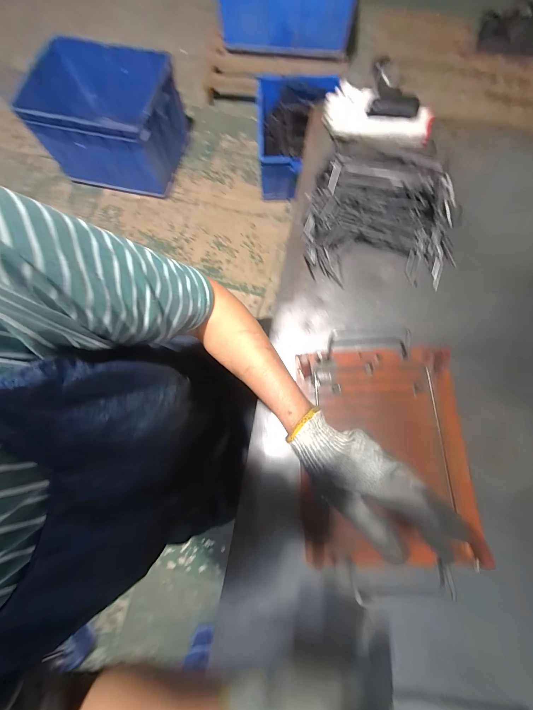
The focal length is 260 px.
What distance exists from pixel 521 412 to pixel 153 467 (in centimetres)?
54.7

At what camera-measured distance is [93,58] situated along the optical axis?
1.23 m

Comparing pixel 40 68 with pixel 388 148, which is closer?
pixel 388 148

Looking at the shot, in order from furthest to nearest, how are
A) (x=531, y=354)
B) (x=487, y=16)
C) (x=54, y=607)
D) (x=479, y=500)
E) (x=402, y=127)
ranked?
(x=487, y=16), (x=402, y=127), (x=531, y=354), (x=479, y=500), (x=54, y=607)

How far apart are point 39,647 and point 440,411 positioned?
497 mm

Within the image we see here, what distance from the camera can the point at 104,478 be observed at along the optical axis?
0.691 ft

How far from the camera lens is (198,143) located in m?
1.50

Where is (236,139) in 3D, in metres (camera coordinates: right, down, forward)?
(-0.165, -1.204, 1.469)

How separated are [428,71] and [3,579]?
2453 mm

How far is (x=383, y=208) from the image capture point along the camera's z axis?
474 mm

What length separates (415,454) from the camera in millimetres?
379

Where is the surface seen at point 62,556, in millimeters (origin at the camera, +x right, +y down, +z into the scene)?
(-147, 145, 189)

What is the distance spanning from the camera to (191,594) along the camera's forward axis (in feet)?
3.19

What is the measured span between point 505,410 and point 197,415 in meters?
0.48

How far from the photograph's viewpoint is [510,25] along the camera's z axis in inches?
56.85

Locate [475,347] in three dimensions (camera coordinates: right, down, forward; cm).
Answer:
(35.4, -1.2, 44.5)

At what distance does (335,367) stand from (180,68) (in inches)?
86.78

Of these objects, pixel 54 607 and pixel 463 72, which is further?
pixel 463 72

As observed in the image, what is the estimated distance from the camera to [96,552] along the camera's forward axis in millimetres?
216

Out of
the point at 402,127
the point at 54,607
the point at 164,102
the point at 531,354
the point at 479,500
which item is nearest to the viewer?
the point at 54,607

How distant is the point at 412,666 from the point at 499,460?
298mm

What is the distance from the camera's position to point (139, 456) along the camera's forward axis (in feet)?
0.79

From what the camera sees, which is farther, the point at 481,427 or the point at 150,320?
the point at 481,427
